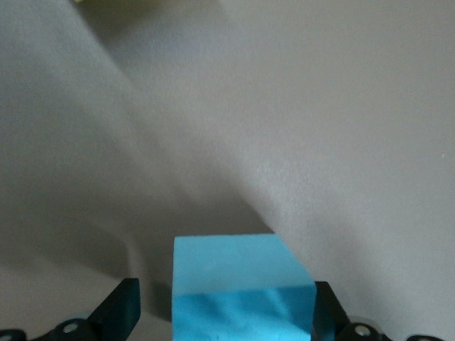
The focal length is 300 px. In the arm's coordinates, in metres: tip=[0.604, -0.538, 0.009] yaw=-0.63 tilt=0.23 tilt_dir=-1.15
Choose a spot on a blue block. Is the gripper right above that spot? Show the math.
Blue block: at (239, 303)
Where the gripper would land: (226, 296)
Error right in the image ≈ 0.001 m
Error up in the image ≈ 0.023 m, after correcting for the viewing angle (in raw pixels, the point is below the landing spot)
Image right, in the arm's axes = (cos(yaw), sin(yaw)) = (cos(-0.63), sin(-0.63)) = (0.808, -0.589)
Image up, in the arm's axes = (-sin(yaw), cos(yaw)) = (0.589, 0.808)
Move = error right * image right + error up * image up = 0.001 * (0.808, -0.589) + 0.023 * (0.589, 0.808) = (0.014, 0.018) m
Goal = tip + move = (0.604, -0.538) + (0.014, 0.018) = (0.618, -0.520) m
Length of the move = sqrt(0.014^2 + 0.018^2) = 0.023 m
Lined up (within 0.02 m)? 0.023 >= 0.02, so no
